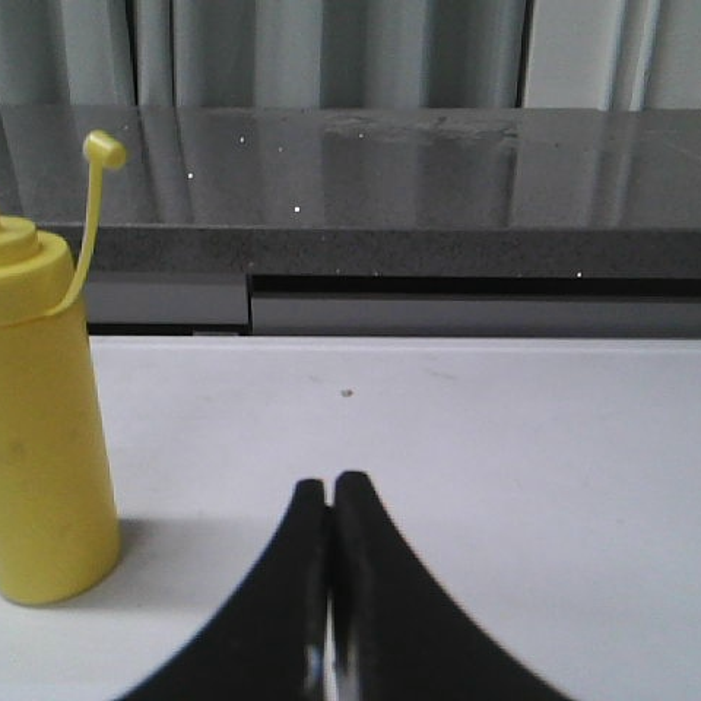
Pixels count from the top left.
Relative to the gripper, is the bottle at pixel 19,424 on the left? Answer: Yes
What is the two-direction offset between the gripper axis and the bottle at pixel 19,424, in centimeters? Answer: Shift 13.2cm left and 6.8cm down.
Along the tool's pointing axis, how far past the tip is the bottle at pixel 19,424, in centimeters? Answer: Roughly 16.7cm ahead of the tips.
